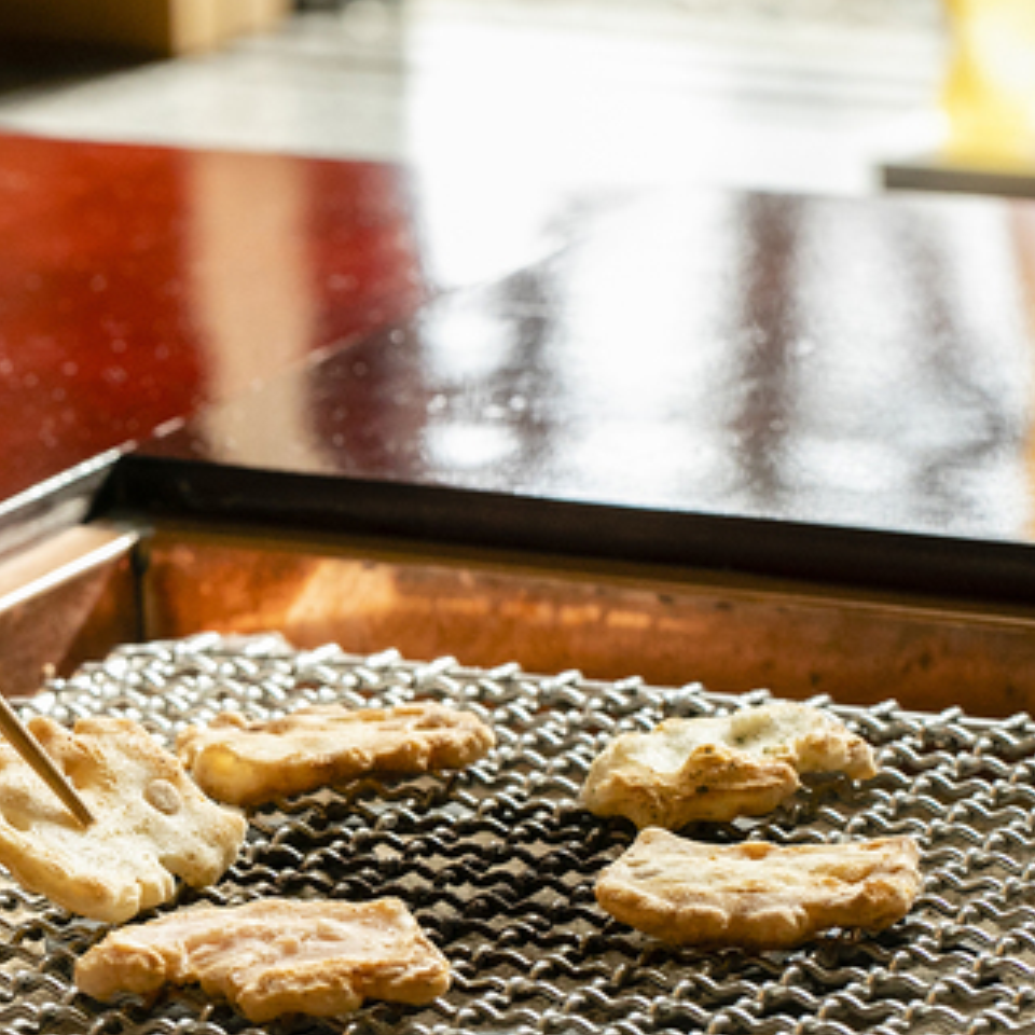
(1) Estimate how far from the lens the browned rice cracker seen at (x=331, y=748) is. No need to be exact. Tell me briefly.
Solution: 118 cm or so.
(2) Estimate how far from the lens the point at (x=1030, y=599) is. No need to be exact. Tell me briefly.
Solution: 126 cm or so.
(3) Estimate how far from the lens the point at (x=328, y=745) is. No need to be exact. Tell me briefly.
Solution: 119 cm or so.
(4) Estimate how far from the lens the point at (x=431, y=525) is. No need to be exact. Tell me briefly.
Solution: 134 cm or so.
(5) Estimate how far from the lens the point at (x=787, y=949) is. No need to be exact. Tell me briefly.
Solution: 109 cm or so.
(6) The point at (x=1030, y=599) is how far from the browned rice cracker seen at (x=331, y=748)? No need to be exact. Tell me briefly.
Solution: Approximately 22 cm.
